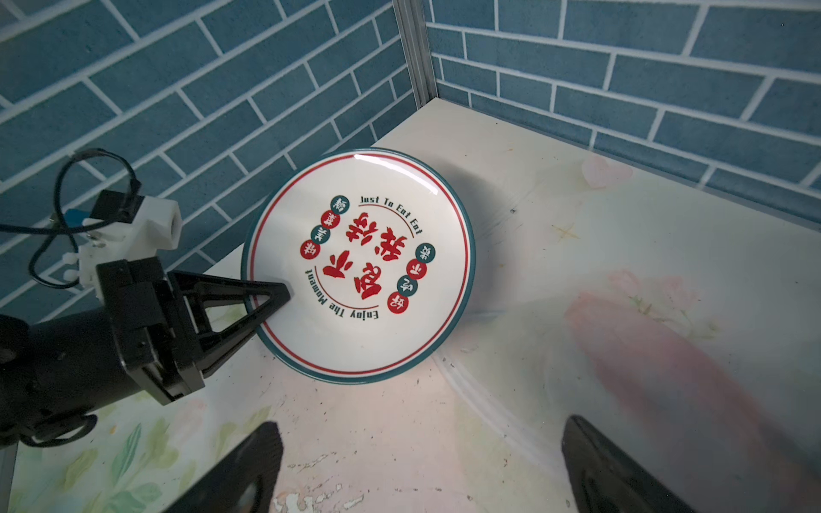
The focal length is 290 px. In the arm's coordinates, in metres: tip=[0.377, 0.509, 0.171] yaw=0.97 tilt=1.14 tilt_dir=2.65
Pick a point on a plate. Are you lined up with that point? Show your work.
Plate: pixel (363, 234)
Going straight down, the gripper lands at: (466, 474)
Gap right in the image ~ -0.067 m
Gap up in the image ~ 0.172 m
Image right, in the arm's axes = (cos(yaw), sin(yaw)) = (cos(0.97), sin(0.97)) = (0.565, 0.825)
Image up, in the arm's axes = (-sin(yaw), cos(yaw)) = (-0.825, 0.565)
Move = gap right * image right + gap up * image up = -0.067 * (0.565, 0.825) + 0.172 * (-0.825, 0.565) = (-0.180, 0.042) m
Target = tip + move = (0.377, 0.509) + (-0.180, 0.042) = (0.197, 0.551) m
Length of the move = sqrt((-0.180)**2 + 0.042**2) = 0.185 m
Lined up (within 0.02 m)? 0.185 >= 0.02, so no
